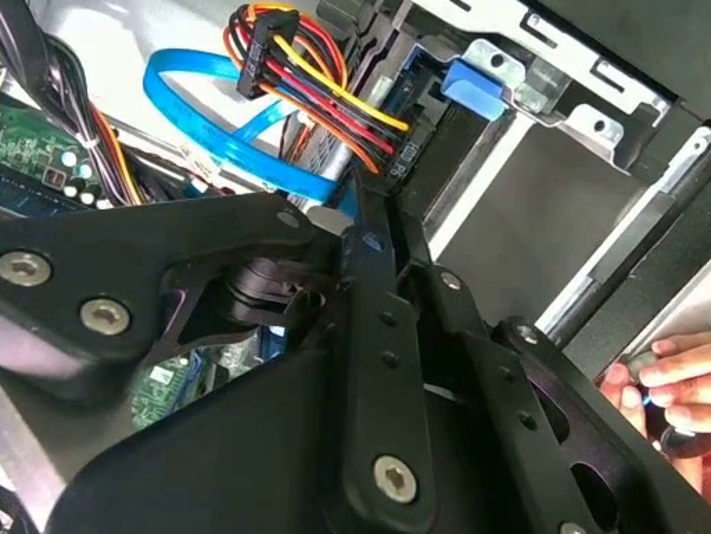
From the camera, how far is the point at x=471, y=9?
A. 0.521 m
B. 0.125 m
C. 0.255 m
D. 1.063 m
B. 0.125 m

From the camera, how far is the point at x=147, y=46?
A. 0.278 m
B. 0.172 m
A. 0.278 m

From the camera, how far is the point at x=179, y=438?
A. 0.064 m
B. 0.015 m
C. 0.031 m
A. 0.064 m

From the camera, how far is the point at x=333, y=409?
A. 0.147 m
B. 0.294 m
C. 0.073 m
C. 0.073 m

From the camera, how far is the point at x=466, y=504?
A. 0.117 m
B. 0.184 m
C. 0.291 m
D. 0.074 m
D. 0.074 m

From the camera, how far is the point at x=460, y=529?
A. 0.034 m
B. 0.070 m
B. 0.070 m

